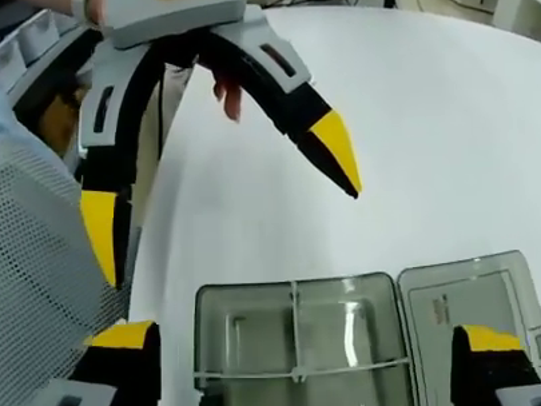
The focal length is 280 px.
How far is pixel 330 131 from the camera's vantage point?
0.473 feet

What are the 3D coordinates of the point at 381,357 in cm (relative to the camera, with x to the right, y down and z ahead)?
(7.0, 10.2, 15.5)

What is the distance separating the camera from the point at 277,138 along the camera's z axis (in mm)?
286

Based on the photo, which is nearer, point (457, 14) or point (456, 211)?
point (456, 211)

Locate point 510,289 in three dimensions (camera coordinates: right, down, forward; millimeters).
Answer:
(171, 64, 142)

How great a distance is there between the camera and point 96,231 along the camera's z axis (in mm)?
117

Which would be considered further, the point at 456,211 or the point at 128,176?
the point at 456,211

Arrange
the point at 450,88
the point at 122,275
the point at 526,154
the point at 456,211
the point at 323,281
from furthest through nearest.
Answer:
the point at 450,88
the point at 526,154
the point at 456,211
the point at 323,281
the point at 122,275

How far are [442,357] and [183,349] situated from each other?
0.176 meters

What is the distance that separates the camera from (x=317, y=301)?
18.9 centimetres

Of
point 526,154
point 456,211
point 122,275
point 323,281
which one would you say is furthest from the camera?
point 526,154

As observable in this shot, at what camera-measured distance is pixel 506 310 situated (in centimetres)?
13.5

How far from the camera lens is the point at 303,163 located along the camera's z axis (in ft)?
0.862

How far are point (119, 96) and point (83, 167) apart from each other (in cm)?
3.9

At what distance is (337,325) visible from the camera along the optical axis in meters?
0.177

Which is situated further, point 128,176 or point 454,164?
point 454,164

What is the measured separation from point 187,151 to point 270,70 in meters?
0.177

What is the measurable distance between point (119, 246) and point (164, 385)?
4.62 inches

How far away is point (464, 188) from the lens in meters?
0.224

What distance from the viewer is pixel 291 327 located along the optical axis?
0.181 metres

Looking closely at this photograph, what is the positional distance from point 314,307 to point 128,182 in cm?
14.3

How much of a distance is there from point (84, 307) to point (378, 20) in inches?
26.01

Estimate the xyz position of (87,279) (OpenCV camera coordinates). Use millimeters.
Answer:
(-158, 64, 198)
